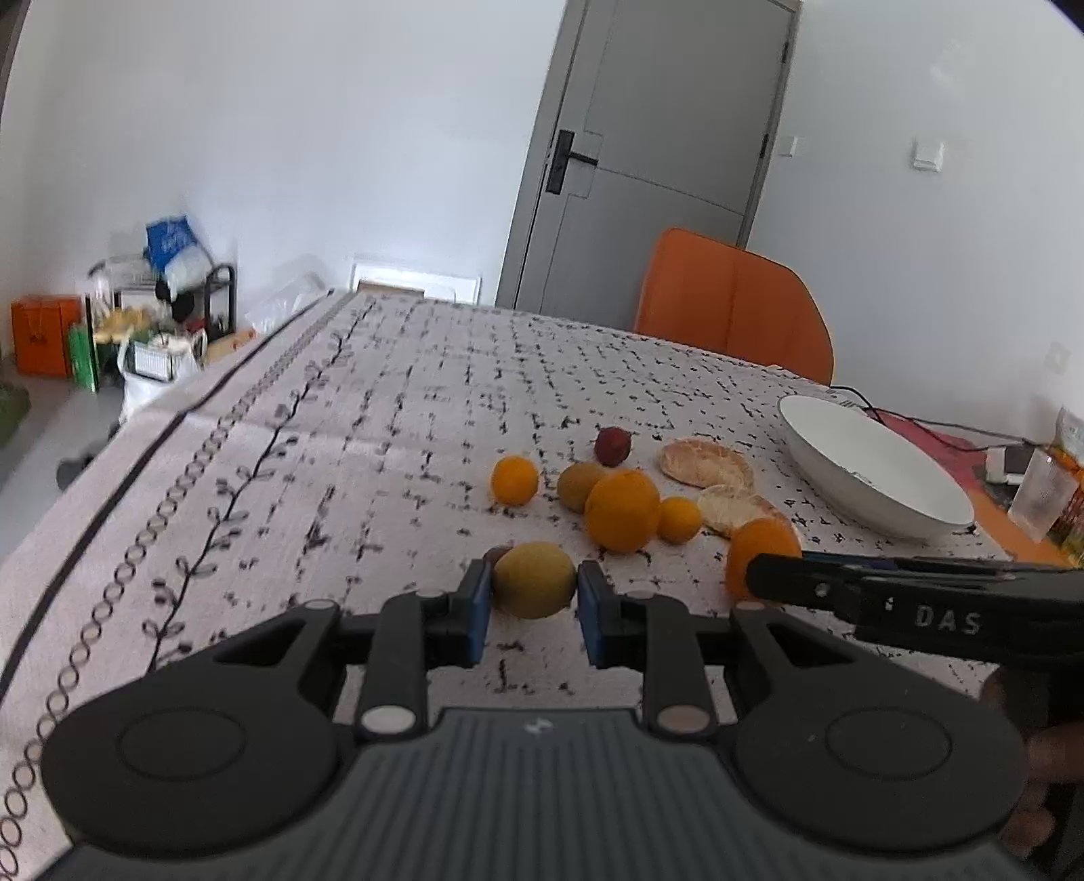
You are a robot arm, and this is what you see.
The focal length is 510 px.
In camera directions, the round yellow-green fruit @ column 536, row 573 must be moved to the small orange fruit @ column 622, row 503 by 0.039 metres right, 0.012 metres up and 0.082 metres forward.
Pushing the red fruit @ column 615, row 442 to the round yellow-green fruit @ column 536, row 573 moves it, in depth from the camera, closer
